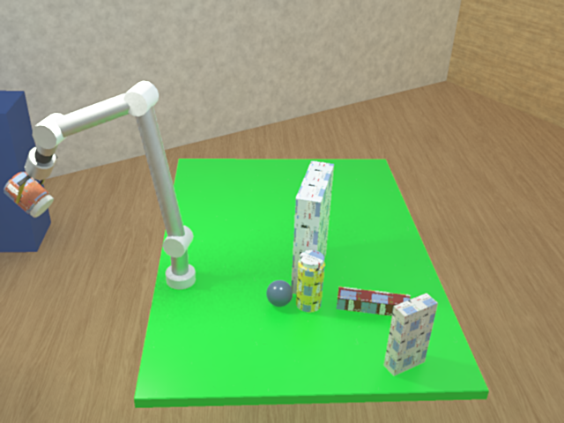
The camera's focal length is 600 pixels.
the depth at the spot at (x=367, y=315)?
Options: 2.5 ft | 0.6 ft | 1.3 ft | 4.9 ft
Answer: 4.9 ft
How far from the camera would you say the ball at (x=279, y=293) is?
Options: 16.5 ft | 8.9 ft | 4.8 ft | 30.4 ft
Answer: 4.8 ft
How far into the scene is the jar at (x=30, y=195), counting from the camera?
Options: 5.0 ft | 7.2 ft | 3.4 ft
Answer: 5.0 ft
Tell me the distance from the camera to the box at (x=312, y=214).
Options: 8.0 ft | 4.6 ft | 2.7 ft
Answer: 4.6 ft
In this picture, how far from the camera is the spot at (x=347, y=300)?
Options: 4.9 ft | 2.8 ft
Answer: 4.9 ft
Hey, which is nearer the camera, the spot at (x=280, y=302) or the spot at (x=401, y=313)?
Options: the spot at (x=280, y=302) | the spot at (x=401, y=313)
Answer: the spot at (x=401, y=313)
Is the spot at (x=290, y=360) less than 7 ft from the camera?
Options: No | Yes
Answer: Yes
Estimate how far from the lens the spot at (x=335, y=269) is.
Options: 10.4 ft | 5.4 ft
Answer: 5.4 ft
